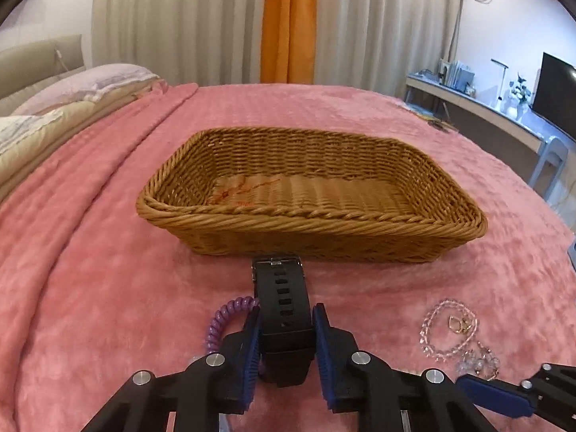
the black rubber-strapped wristwatch near (288,338) width	0.022 m
the wicker basket near (244,190) depth estimate	0.258 m
the pink bedspread near (85,295)/the black rubber-strapped wristwatch near (288,338) farther from lens	the pink bedspread
